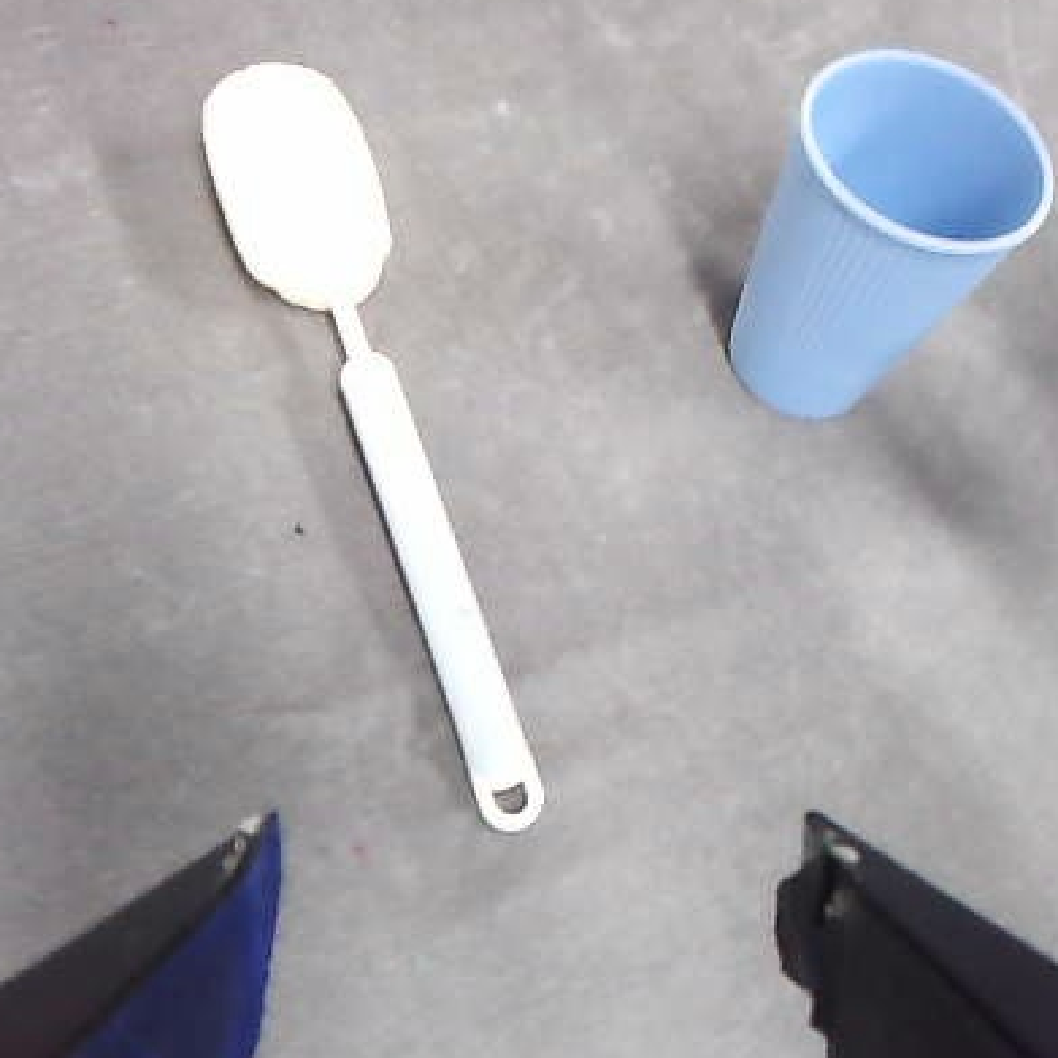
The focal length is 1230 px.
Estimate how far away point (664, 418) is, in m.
0.448
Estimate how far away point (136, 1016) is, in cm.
9.4
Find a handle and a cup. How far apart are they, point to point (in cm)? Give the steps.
Handle: pixel (493, 742), depth ≈ 36.9 cm
Cup: pixel (918, 177), depth ≈ 41.8 cm
Difference in the image plane ≈ 23.5 cm
Depth difference = 41.8 - 36.9 = 4.9 cm
Straight-line distance = sqrt(difference in the image plane^2 + depth difference^2) = sqrt(23.5^2 + 4.9^2) = 24.0 cm
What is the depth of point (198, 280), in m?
0.435
